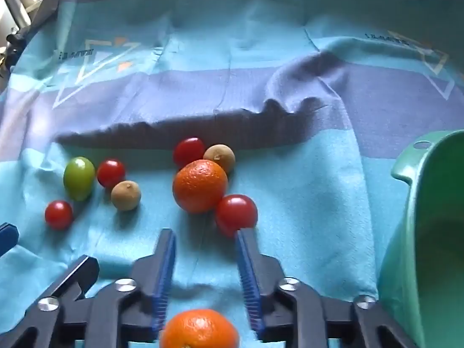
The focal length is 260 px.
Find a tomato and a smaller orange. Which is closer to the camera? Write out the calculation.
Tomato: at (237, 214), depth ≈ 17.4 cm
Smaller orange: at (199, 343), depth ≈ 11.0 cm
Comparison: 11.0 < 17.4
Closer to the camera: smaller orange
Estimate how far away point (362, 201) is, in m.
0.147
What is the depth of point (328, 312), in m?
0.069
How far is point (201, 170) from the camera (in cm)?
18.9
